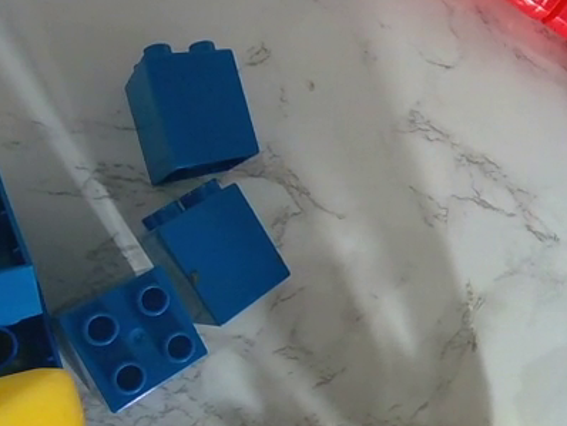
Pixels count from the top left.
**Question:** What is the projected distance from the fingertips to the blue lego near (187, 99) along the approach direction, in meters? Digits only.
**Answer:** 0.113

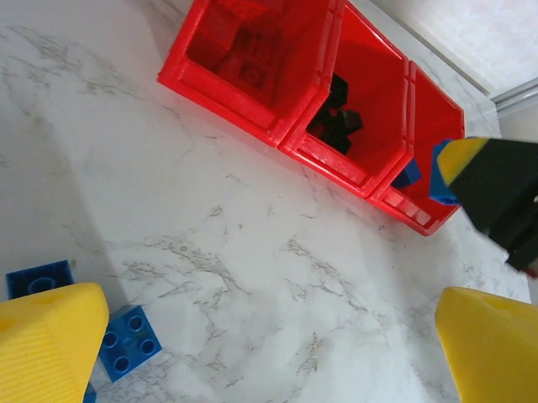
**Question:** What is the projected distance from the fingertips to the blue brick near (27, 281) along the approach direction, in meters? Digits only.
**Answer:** 0.072

